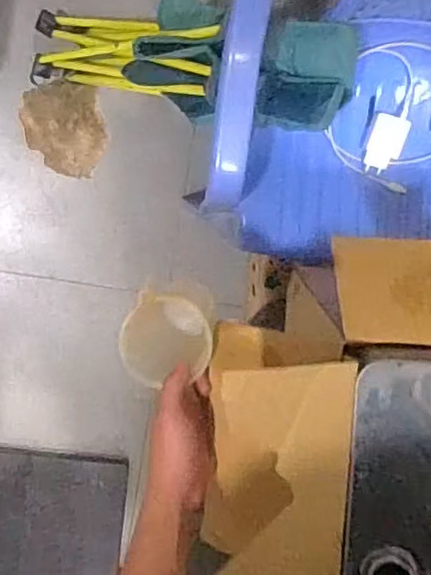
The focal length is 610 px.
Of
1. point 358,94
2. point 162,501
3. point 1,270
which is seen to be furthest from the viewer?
point 1,270

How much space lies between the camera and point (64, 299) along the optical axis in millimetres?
1191

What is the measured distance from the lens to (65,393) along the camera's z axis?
1.212 meters

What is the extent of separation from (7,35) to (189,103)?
447 millimetres

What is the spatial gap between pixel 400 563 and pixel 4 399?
0.837m

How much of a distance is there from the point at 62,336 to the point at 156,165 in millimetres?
389

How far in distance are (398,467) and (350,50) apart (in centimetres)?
47.6

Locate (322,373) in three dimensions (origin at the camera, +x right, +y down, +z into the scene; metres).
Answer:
(0.085, 0.069, 0.533)

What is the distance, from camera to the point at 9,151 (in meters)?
1.107

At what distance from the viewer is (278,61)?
2.549 feet

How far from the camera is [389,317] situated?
1.919ft

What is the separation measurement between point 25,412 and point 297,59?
840 millimetres

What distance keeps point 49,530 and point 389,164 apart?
0.956 metres

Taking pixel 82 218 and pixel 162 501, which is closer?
pixel 162 501

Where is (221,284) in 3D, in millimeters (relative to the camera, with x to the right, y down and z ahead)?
(7, -11, 1220)

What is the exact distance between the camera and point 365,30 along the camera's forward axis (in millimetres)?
830

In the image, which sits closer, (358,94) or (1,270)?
(358,94)

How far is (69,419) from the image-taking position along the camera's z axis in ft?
3.980

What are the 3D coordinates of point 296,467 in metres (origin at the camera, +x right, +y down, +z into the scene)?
(0.063, 0.145, 0.532)

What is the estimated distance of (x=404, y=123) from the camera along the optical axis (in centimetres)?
89.3

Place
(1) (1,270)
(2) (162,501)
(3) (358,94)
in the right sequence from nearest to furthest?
(2) (162,501), (3) (358,94), (1) (1,270)

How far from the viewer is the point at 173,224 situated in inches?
47.19
